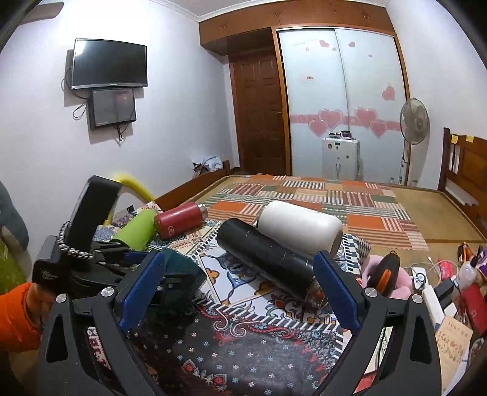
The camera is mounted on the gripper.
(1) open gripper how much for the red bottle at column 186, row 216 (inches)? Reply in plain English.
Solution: The red bottle at column 186, row 216 is roughly 2.4 inches across.
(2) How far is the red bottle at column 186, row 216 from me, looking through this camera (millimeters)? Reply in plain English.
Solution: Relative to the camera, the red bottle at column 186, row 216 sits at a depth of 420 millimeters.
